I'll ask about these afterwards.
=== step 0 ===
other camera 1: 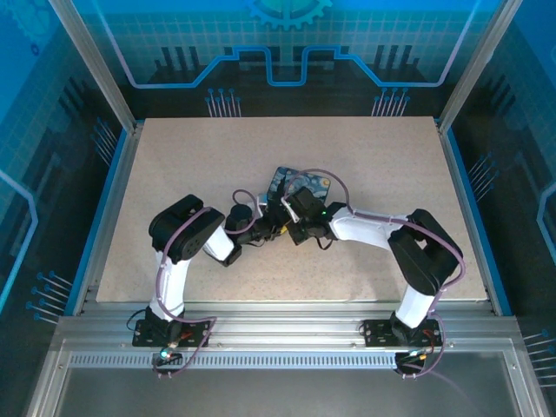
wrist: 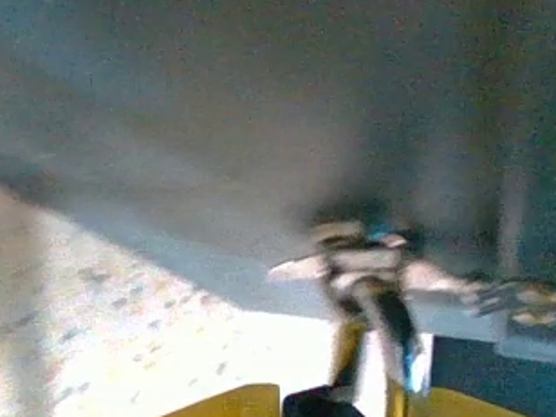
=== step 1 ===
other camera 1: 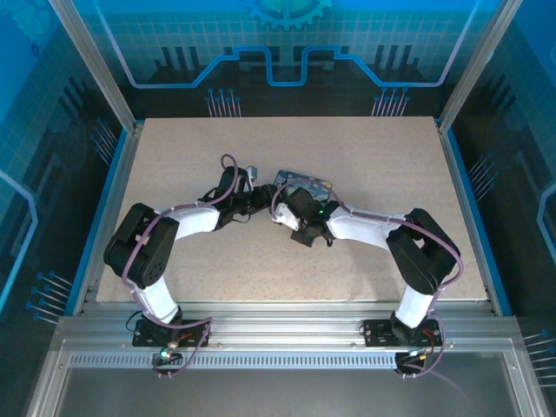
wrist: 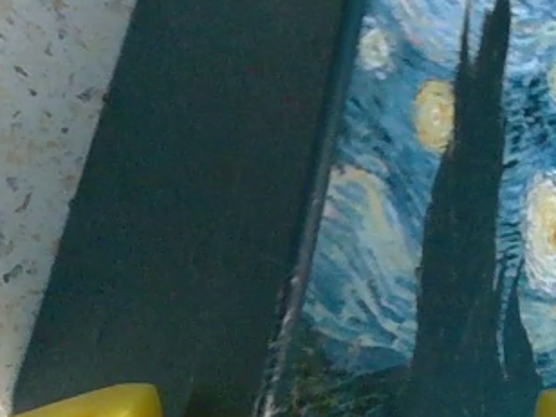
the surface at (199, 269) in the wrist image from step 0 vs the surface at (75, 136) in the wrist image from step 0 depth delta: 5.0 cm
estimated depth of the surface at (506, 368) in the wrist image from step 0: 67.0 cm
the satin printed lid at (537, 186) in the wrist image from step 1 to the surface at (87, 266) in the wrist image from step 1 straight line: 8.3 cm
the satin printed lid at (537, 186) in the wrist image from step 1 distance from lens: 12.3 cm
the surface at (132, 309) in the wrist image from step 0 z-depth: 12.0 cm
